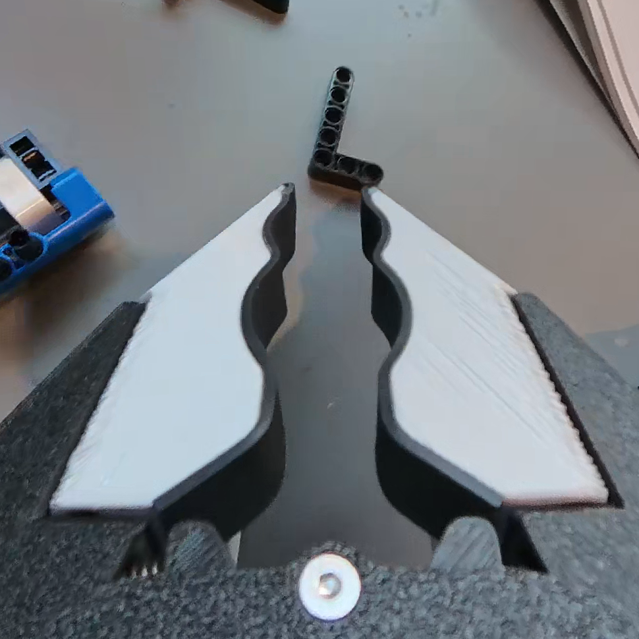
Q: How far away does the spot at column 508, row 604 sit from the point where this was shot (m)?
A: 0.054 m
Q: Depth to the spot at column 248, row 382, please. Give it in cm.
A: 8.1 cm
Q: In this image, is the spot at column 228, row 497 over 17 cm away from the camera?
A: nope
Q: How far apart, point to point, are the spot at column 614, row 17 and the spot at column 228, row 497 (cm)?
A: 21.4 cm
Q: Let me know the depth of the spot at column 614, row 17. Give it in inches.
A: 7.2 in
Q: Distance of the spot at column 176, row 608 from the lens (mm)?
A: 55 mm
